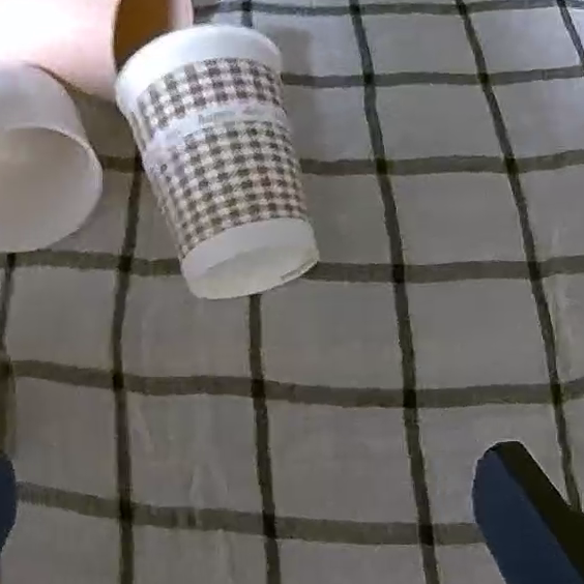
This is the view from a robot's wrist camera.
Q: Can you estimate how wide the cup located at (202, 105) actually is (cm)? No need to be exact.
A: 6 centimetres
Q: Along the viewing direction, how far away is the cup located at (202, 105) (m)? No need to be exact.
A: 0.23 metres from the camera.
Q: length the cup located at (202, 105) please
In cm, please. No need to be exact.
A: I'd guess 11 centimetres.
